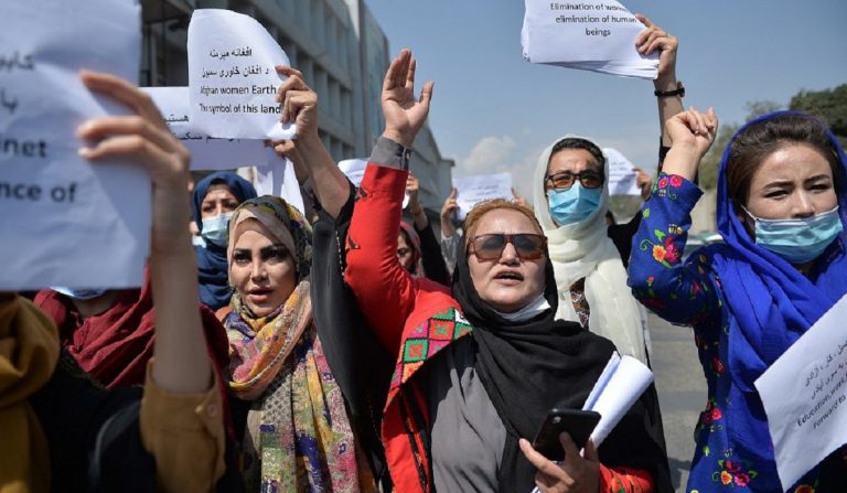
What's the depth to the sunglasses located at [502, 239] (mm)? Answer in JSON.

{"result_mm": 1500}

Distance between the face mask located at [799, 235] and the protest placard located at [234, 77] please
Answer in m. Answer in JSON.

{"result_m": 1.091}

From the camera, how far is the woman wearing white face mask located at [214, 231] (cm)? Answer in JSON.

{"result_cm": 226.6}

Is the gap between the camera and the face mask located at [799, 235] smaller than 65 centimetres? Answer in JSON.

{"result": false}

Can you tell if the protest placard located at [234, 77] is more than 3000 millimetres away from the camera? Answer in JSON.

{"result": false}

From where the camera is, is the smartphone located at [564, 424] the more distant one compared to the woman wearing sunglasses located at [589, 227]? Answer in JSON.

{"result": false}

